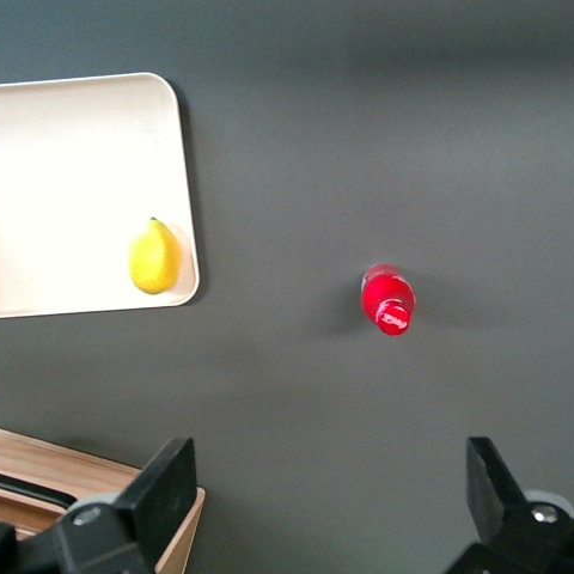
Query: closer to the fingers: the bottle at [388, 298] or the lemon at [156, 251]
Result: I'd say the bottle.
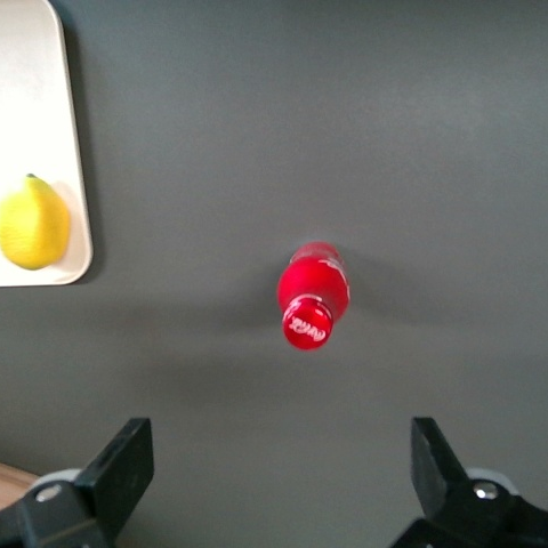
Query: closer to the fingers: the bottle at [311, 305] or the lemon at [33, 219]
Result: I'd say the bottle.
